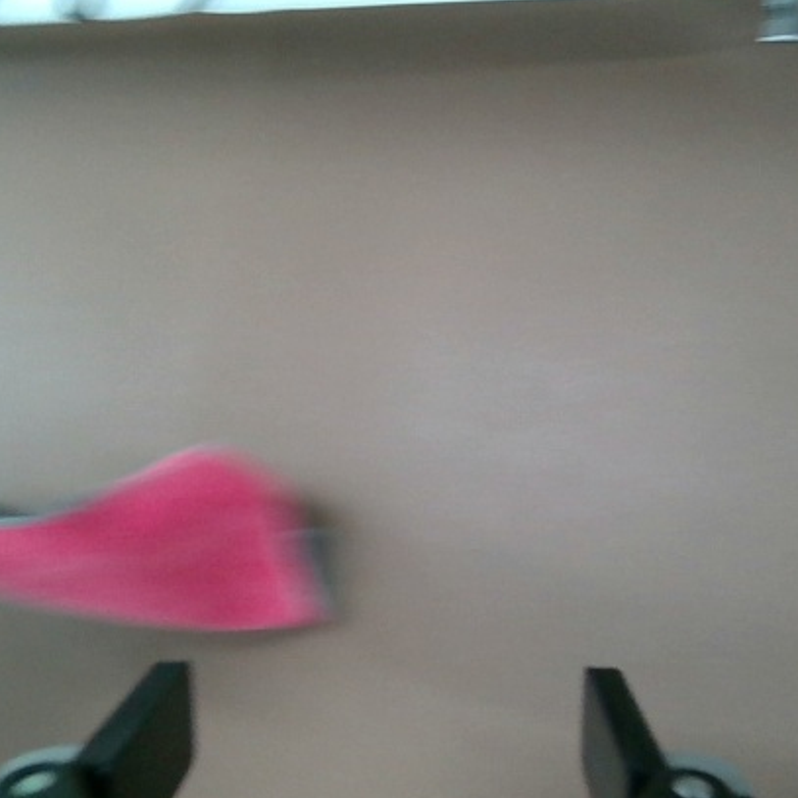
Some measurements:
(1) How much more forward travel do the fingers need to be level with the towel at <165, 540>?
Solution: Around 27.7 centimetres.
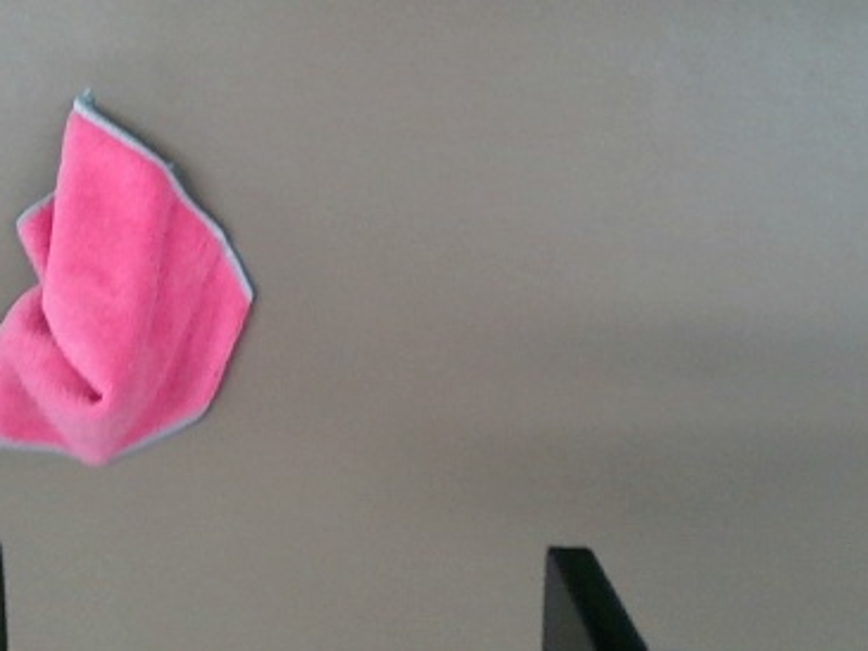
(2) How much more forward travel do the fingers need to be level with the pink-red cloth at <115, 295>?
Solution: Around 34.0 centimetres.
